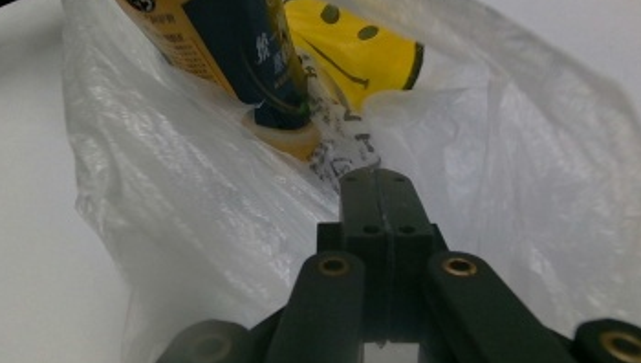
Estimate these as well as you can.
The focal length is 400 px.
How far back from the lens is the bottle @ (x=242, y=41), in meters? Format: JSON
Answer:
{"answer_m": 0.140}
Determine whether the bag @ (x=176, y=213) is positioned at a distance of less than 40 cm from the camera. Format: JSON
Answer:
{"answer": true}
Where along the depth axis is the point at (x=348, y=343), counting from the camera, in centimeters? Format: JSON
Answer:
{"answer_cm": 5.3}
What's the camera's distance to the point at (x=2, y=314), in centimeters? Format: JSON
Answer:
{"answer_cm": 20.2}
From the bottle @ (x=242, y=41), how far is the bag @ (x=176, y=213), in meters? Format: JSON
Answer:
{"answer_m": 0.087}
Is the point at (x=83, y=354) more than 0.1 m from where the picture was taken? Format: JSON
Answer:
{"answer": true}
